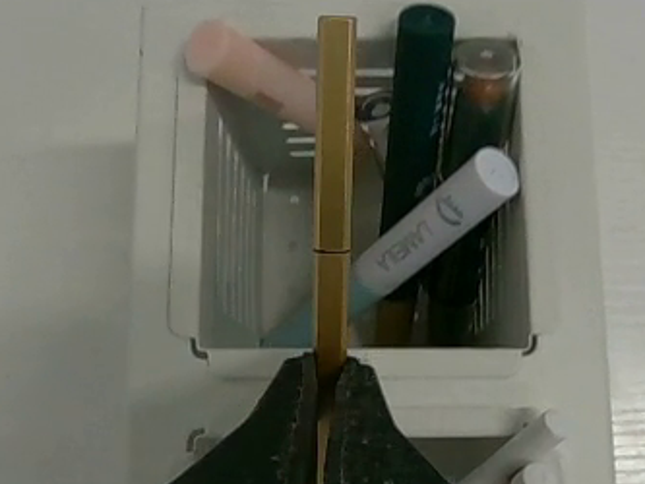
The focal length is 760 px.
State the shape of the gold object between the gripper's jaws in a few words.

Long, slim and straight-sided

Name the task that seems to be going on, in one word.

Sorting

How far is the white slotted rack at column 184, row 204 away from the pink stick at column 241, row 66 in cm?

It's about 3.4 cm.

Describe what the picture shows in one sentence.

A dark gripper holds a slim gold tube upright in the image, over a pale slotted basket containing several pen-like or cosmetic tubes.

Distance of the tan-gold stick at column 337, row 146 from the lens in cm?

13.0 cm from the camera.

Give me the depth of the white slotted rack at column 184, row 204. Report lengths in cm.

Roughly 17.5 cm from the viewpoint.

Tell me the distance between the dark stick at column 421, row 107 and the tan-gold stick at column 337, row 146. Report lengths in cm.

It's about 5.6 cm.

